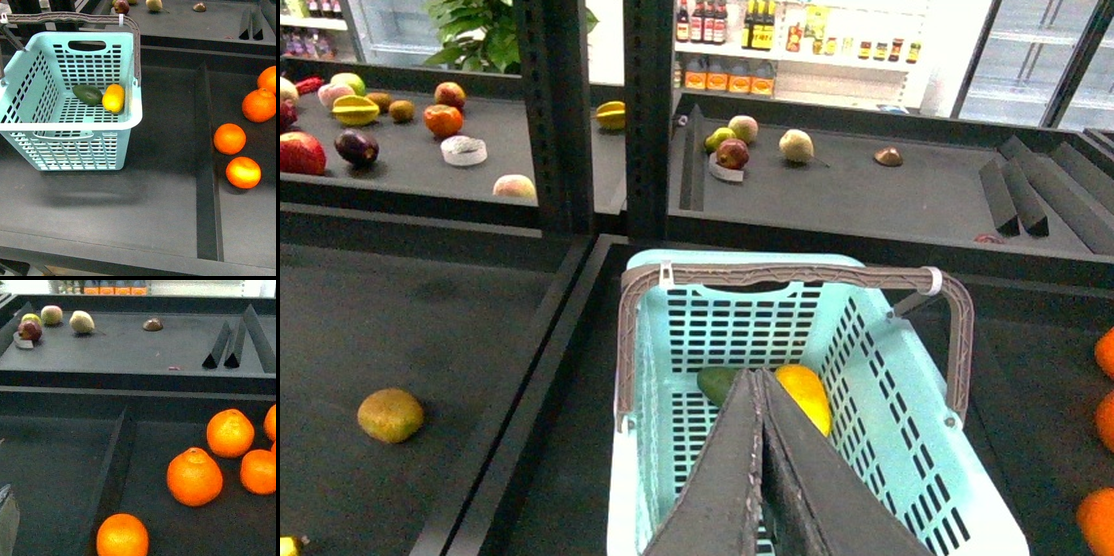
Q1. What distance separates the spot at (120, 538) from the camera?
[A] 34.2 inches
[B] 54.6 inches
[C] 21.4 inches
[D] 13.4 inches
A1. C

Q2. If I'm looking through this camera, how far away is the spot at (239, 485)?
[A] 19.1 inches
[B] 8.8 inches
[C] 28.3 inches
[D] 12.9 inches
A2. C

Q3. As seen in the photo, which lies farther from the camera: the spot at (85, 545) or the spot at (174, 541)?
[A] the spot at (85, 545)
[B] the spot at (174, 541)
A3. B

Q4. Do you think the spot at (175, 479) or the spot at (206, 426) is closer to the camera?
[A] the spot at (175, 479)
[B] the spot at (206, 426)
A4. A

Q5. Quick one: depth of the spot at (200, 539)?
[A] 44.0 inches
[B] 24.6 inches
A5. B

